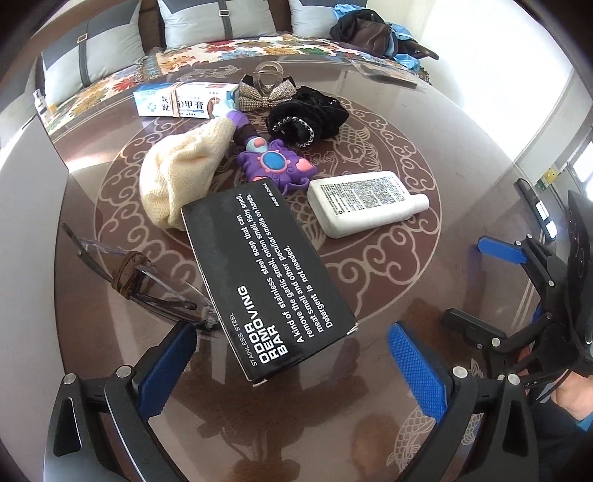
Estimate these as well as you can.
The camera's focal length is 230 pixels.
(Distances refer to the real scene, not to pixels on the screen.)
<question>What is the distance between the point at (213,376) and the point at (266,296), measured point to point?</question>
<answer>62 millimetres.</answer>
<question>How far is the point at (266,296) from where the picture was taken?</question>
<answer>104 millimetres.</answer>
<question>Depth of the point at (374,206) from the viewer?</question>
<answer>159 millimetres.</answer>
